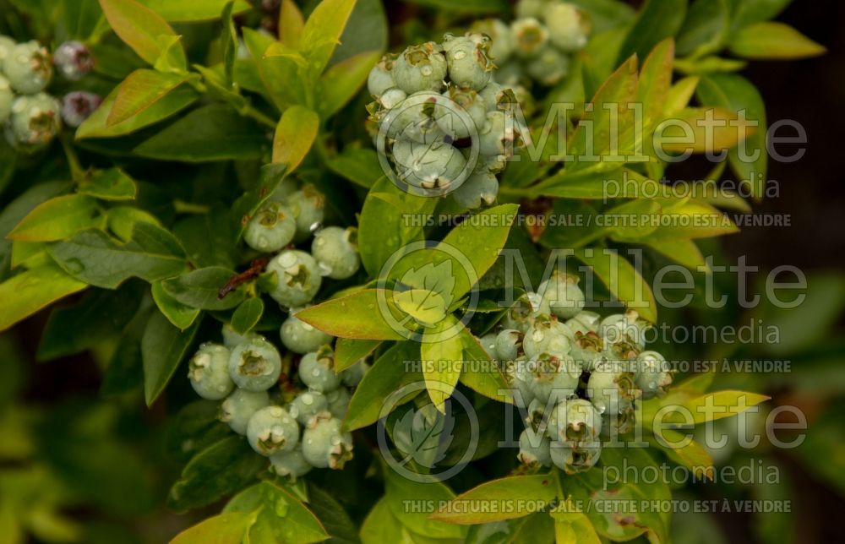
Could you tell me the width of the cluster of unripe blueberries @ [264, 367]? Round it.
3 centimetres
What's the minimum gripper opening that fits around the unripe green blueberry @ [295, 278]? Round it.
1 centimetre
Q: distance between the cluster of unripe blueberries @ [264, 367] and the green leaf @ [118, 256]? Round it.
4 centimetres
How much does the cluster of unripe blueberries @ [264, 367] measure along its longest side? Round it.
6 centimetres
